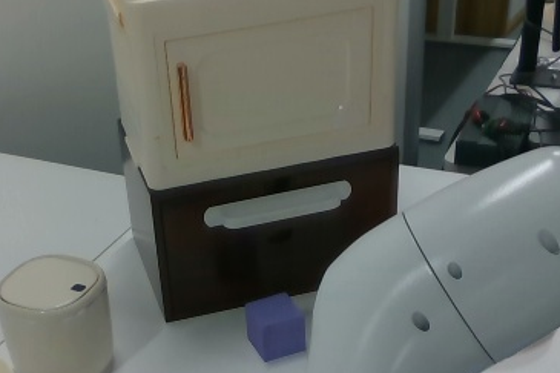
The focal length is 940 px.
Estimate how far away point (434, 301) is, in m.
0.532
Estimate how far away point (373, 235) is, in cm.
57.2
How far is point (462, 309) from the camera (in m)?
0.530
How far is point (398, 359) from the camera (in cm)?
53.3
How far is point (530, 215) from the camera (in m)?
0.521
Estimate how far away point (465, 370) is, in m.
0.551
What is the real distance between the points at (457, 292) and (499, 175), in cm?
7.5
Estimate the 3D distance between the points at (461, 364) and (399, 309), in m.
0.051
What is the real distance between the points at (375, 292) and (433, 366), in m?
0.053
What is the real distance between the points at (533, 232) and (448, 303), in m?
0.060
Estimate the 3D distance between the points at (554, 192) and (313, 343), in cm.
16.2
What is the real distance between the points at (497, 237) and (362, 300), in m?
0.084
